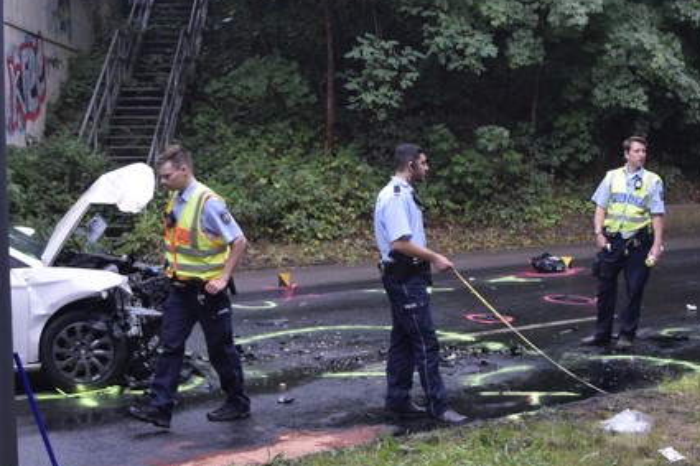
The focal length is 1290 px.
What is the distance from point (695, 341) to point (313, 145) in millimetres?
12521

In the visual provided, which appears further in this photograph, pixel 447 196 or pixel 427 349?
pixel 447 196

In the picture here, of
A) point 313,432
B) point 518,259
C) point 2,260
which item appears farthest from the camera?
point 518,259

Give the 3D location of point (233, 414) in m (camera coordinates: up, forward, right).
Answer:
(-1.27, 9.05, -0.81)

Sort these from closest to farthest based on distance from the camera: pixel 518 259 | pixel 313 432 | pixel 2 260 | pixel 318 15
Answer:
pixel 2 260
pixel 313 432
pixel 518 259
pixel 318 15

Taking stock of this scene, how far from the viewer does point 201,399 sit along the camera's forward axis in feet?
32.4

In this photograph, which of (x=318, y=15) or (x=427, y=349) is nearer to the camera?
(x=427, y=349)

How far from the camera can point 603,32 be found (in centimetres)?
2406

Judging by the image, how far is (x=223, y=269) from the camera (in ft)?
28.7

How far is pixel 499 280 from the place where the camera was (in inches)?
690

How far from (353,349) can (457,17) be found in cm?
1147

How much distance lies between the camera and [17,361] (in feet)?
18.7

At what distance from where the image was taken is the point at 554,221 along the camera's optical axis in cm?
2414

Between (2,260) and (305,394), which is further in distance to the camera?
(305,394)

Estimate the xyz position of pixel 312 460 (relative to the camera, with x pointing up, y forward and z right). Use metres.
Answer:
(-1.30, 7.34, -0.22)

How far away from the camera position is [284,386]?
10245 millimetres

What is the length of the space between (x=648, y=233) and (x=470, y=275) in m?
7.01

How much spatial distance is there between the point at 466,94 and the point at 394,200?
56.7ft

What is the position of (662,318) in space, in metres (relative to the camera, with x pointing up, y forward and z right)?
(-0.92, 13.73, 3.38)

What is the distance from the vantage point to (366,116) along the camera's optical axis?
2456cm

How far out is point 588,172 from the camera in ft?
88.7

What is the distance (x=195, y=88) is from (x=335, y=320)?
12936mm

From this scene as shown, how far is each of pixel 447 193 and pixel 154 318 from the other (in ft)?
45.9
